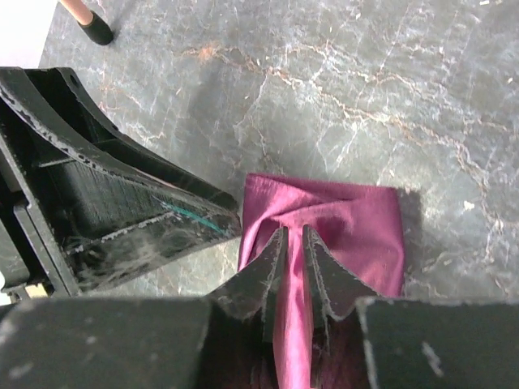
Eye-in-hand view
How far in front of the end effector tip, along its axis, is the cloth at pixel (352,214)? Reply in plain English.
It's 1.3 cm.
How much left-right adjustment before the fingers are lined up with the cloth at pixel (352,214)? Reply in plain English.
Estimate: 2.6 cm to the right.
